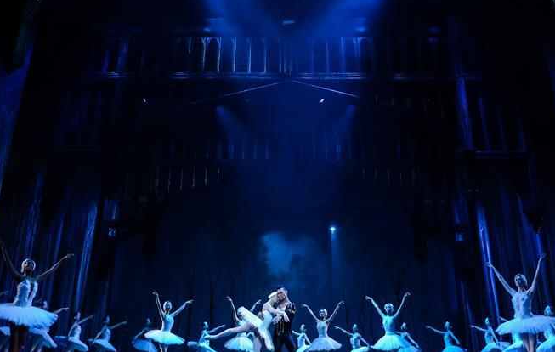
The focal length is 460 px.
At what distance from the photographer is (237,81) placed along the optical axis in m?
13.6

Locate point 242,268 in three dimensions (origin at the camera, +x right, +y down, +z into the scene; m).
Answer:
(-1.25, 3.29, 16.46)

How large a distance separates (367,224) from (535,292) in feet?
21.2

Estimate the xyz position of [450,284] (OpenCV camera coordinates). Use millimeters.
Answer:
(5840, 3652, 15749)

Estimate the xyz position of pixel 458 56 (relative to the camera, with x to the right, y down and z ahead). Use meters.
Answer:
(5.38, -3.55, 13.80)

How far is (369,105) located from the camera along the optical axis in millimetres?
13617

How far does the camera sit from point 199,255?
16598 mm

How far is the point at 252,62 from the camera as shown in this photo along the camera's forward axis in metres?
14.1

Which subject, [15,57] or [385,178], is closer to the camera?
[15,57]

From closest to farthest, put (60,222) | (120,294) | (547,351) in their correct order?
(547,351) < (60,222) < (120,294)

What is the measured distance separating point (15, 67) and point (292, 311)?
694 centimetres

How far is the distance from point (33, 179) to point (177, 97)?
4670 mm

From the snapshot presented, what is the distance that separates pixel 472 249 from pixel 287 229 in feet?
21.5

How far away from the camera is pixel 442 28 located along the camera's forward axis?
1400 cm

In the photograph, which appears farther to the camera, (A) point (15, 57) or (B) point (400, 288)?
(B) point (400, 288)

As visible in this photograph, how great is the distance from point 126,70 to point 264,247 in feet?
25.2

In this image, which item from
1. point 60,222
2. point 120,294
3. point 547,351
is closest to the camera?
point 547,351

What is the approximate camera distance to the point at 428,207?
52.8 ft

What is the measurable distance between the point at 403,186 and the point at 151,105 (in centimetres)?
849

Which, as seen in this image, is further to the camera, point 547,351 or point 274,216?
point 274,216

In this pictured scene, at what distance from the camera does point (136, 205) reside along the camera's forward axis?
14.4m

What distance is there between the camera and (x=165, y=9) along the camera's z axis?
14.0 meters

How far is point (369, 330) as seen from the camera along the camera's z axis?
16.1m
